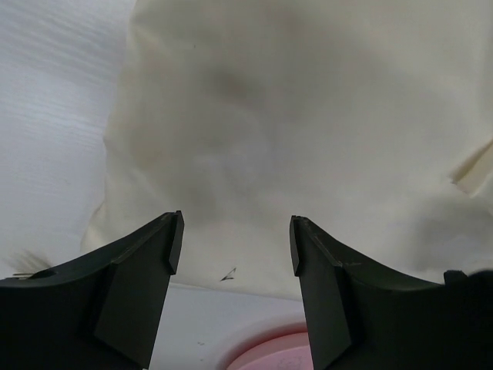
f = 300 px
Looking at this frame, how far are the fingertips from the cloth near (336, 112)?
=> 4.0 inches
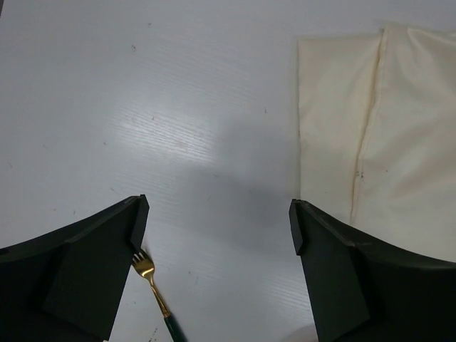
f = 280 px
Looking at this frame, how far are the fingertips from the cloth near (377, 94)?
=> 10.8 inches
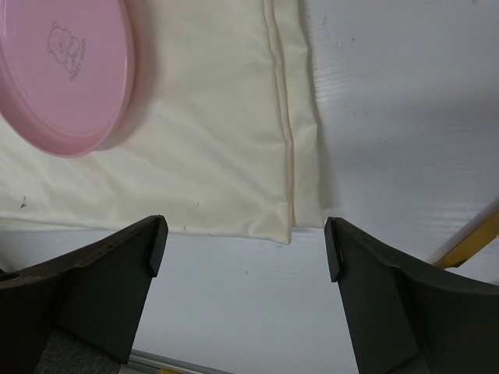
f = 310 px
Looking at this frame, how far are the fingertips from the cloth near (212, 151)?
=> 4.7 inches
